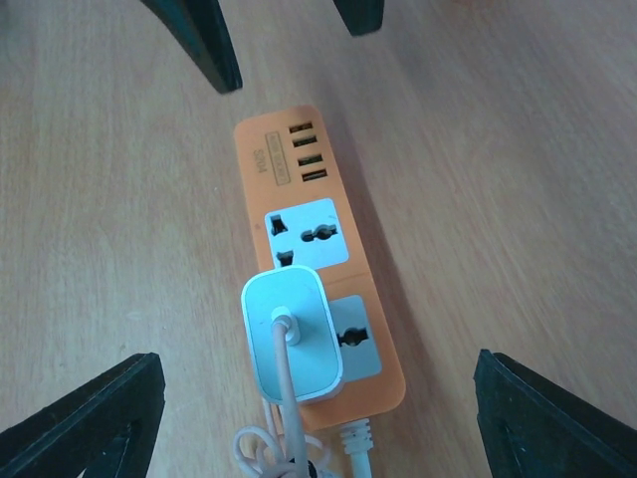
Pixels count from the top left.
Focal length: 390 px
Rotate this image 180 degrees: would the white plug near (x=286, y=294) then appear higher than the orange power strip?
[A] no [B] yes
B
If y coordinates were measured upward from the bottom edge of the photo, which of the white plug or the orange power strip would have the larger y?
[A] the white plug [B] the orange power strip
B
